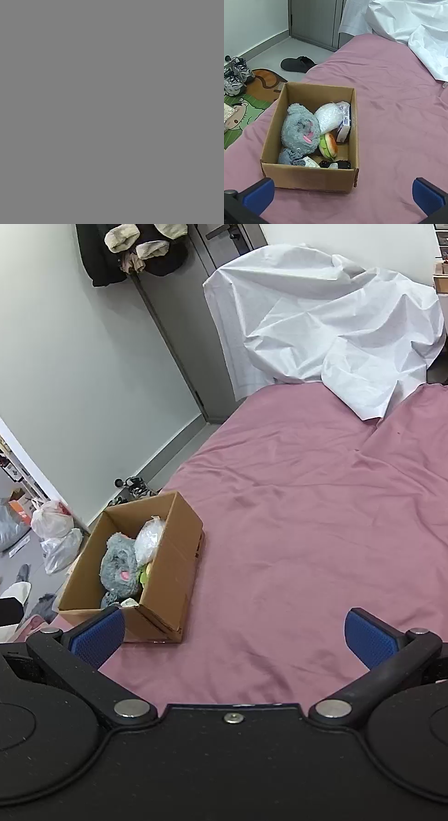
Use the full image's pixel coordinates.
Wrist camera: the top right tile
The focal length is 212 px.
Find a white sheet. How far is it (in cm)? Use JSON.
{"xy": [409, 11], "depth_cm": 84.0}
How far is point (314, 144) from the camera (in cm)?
39.9
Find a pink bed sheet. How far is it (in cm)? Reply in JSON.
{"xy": [432, 133], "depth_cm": 49.5}
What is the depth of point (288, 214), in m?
0.350
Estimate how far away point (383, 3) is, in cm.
76.3
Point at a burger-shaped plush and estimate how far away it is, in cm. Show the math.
Location: (329, 145)
Edge pixels: (323, 134), (333, 159)
Span in the image = sqrt((333 - 323)^2 + (159 - 134)^2) = 27 px
Physical span ≈ 5.3 cm
Distance from the camera = focal length * physical span / span in the image = 212 * 5.3 / 27 = 41.6 cm
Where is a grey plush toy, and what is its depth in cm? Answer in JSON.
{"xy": [300, 128], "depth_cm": 40.8}
